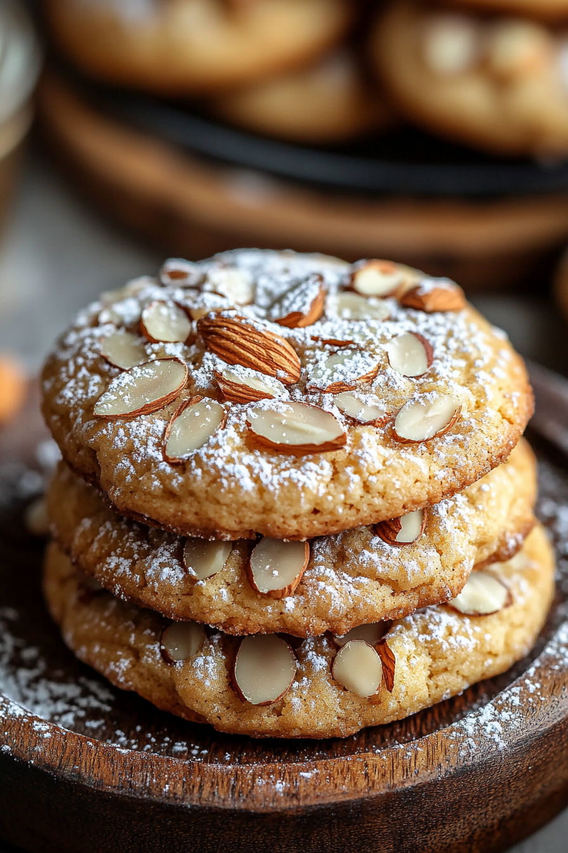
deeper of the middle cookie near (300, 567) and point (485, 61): point (485, 61)
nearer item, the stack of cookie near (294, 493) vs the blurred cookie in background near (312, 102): the stack of cookie
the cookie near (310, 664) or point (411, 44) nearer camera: the cookie near (310, 664)
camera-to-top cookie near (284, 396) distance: 20.7 cm
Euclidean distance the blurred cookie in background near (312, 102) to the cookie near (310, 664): 23.5 cm
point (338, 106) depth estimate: 40.3 cm
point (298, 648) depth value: 21.3 cm
